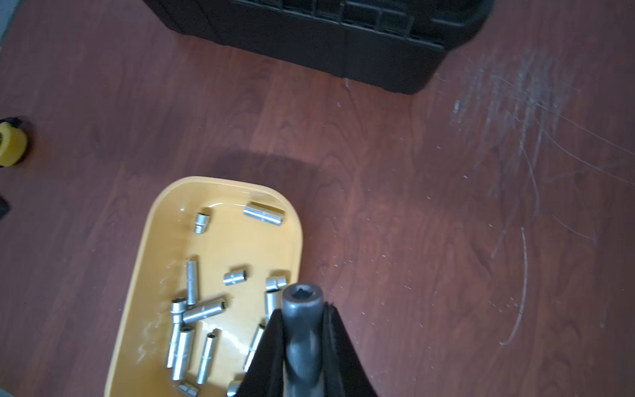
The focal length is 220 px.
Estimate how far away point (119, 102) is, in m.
0.331
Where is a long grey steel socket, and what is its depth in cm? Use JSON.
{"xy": [212, 308], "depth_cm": 25.6}
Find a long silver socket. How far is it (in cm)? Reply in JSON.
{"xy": [186, 335], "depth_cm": 25.5}
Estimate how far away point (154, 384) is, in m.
0.247
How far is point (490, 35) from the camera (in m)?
0.281
